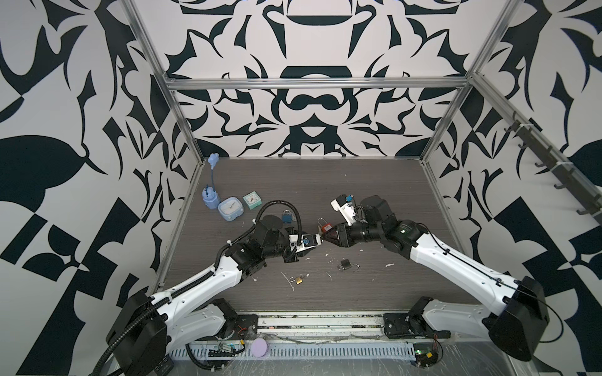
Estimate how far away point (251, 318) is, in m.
0.766
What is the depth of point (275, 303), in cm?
80.6
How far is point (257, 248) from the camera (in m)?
0.611
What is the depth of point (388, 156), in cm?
129.3
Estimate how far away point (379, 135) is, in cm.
119.6
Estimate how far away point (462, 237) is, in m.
1.003
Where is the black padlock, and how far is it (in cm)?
(345, 264), 88.5 cm
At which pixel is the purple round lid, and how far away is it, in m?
(258, 345), 0.645 m
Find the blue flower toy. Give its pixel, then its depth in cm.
(211, 200), 99.9 cm
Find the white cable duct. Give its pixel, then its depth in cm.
(180, 352), 71.2 cm
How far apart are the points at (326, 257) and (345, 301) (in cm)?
16.2
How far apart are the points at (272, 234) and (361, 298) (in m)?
0.436
